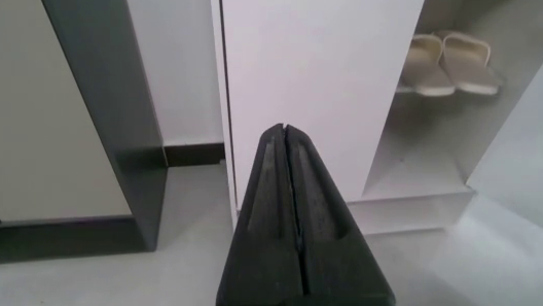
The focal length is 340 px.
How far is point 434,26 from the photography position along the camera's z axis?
2.213ft

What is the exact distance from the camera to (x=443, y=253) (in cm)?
70.8

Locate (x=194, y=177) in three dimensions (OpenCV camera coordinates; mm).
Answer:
(-190, 61, 818)

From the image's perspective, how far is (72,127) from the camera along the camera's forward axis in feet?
1.463

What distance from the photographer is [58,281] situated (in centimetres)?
62.5

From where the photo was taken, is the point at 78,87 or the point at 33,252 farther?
the point at 33,252

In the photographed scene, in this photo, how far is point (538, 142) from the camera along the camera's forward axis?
530mm

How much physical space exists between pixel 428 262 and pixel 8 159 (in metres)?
0.768

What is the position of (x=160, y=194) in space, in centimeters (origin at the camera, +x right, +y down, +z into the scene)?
(-25.4, 9.4, 75.5)

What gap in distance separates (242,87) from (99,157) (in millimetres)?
241

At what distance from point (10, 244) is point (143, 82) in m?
0.414

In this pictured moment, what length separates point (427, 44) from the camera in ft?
1.921

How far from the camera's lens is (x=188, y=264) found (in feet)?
2.189

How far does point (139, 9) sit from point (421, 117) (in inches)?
25.03

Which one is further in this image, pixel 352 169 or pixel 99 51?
pixel 352 169

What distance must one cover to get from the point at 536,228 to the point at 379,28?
644 mm

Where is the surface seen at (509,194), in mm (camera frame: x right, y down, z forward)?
(415, 72, 599)

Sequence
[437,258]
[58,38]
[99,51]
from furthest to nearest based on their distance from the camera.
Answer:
[437,258], [99,51], [58,38]

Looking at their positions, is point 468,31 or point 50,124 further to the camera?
point 468,31

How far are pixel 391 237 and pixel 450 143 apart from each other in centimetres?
23.1

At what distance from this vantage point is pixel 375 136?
0.525m

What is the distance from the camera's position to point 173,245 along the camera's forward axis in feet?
2.280

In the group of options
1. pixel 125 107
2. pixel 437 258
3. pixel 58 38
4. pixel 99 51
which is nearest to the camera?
pixel 58 38
